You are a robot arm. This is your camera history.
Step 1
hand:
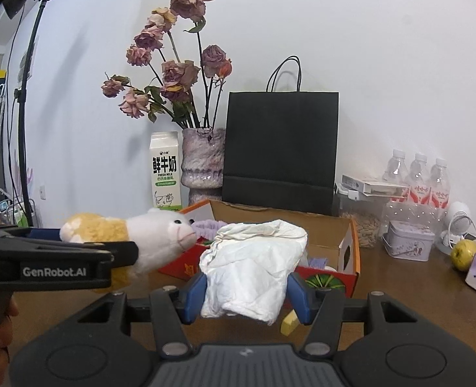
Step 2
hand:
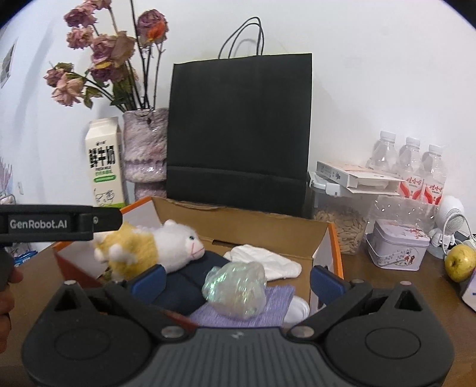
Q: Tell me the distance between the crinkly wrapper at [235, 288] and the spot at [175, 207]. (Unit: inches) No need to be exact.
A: 9 inches
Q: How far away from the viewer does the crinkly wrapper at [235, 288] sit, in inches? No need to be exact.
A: 8 inches
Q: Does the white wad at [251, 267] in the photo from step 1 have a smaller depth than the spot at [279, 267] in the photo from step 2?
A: yep
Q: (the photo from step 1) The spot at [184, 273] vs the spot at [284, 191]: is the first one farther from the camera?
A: nope
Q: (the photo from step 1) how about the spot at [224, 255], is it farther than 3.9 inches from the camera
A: yep
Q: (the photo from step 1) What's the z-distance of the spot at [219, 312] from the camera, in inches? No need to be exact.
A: 5 inches
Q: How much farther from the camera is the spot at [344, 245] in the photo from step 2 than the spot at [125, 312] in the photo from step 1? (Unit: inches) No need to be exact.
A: 11 inches
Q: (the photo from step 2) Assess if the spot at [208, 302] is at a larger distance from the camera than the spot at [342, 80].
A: nope
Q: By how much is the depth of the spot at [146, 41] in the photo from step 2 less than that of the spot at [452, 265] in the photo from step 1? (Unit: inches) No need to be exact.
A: 4 inches
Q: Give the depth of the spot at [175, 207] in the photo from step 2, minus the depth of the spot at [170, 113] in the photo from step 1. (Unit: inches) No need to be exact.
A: -7 inches
